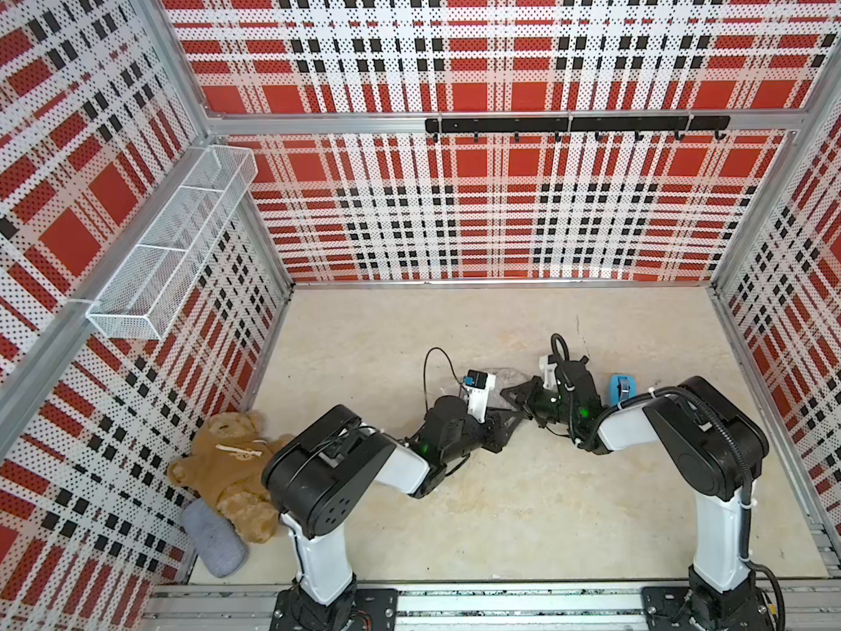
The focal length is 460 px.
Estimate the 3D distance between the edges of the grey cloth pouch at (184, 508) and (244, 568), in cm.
16.4
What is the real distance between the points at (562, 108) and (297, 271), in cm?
79.8
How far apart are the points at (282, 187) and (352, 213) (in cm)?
16.3
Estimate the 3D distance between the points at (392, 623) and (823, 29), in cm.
124.7
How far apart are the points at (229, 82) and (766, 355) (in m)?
1.279
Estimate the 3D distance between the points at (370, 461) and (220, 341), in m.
0.660
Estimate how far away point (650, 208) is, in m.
1.113
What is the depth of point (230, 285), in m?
1.030
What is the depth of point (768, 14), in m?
0.787
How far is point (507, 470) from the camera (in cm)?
91.0
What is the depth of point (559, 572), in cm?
78.9
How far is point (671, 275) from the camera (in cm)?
126.6
